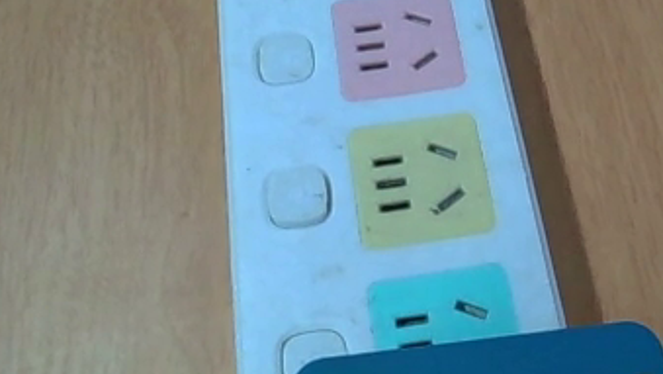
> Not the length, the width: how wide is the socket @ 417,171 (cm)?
3.3
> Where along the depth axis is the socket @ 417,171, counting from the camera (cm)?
19.8
